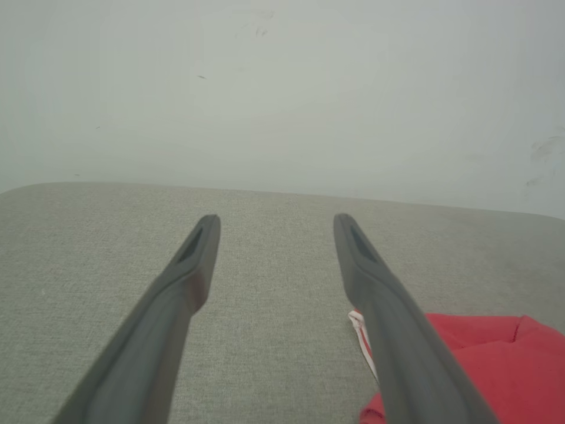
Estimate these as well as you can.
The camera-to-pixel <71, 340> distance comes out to 8.6 in.
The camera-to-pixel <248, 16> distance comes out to 20.0 in.
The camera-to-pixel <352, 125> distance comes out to 24.5 in.
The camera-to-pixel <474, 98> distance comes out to 24.3 in.
